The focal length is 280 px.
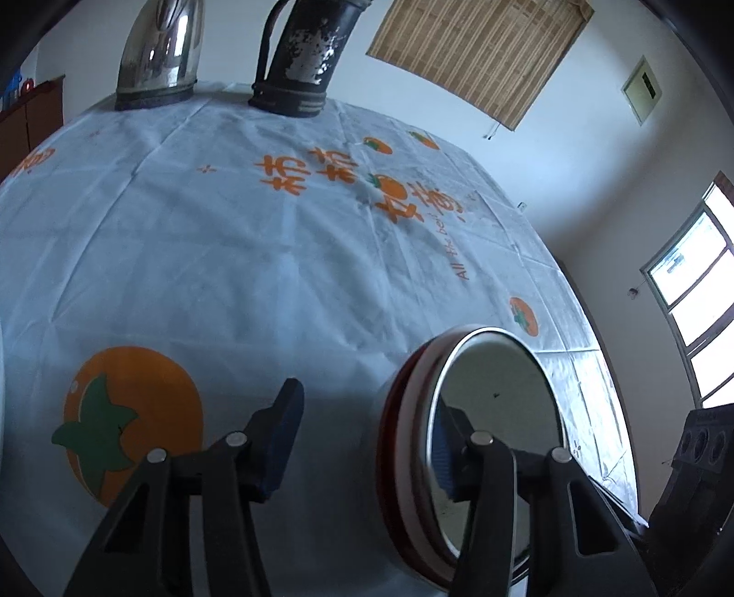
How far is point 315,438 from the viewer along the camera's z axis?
0.443 feet

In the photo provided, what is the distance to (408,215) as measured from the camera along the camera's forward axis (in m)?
0.297

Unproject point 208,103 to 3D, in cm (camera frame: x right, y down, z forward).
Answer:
(-24.9, -35.0, 31.8)

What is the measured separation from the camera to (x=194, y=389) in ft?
0.405

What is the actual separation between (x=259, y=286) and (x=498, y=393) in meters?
0.156

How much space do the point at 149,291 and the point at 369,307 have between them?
0.151 metres

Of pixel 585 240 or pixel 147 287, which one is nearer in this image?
pixel 147 287

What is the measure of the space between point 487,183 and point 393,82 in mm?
1310

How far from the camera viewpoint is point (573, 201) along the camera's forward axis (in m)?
2.054

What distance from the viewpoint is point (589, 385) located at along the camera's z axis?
27.8cm

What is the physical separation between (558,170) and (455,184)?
233.9 cm

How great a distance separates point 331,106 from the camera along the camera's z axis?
0.475 m

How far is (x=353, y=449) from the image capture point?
0.139 meters

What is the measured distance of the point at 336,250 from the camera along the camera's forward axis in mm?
219

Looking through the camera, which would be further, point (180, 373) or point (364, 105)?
point (364, 105)

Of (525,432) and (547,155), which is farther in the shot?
(547,155)

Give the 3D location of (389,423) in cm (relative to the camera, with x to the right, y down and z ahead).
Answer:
(1.0, 3.6, 8.8)
